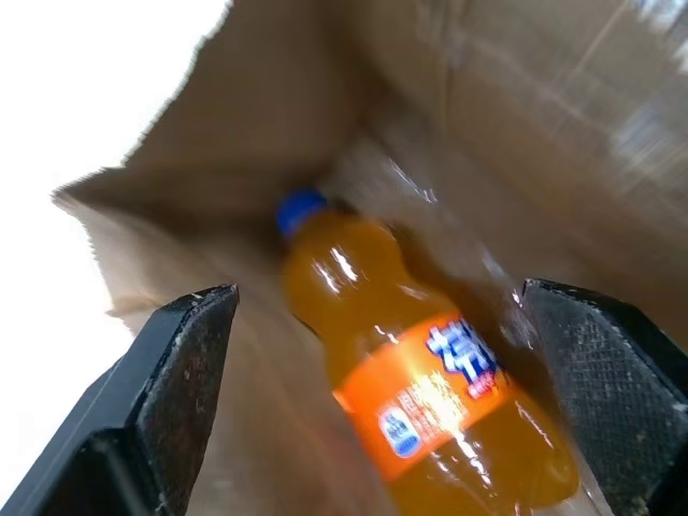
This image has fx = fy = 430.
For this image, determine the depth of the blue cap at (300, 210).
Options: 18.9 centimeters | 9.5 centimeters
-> 18.9 centimeters
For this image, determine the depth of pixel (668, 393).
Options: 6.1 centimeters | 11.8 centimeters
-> 6.1 centimeters
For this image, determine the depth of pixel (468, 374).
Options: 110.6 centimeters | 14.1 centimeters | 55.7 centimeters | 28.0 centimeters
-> 14.1 centimeters
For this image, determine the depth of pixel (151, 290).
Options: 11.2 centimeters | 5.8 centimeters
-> 11.2 centimeters
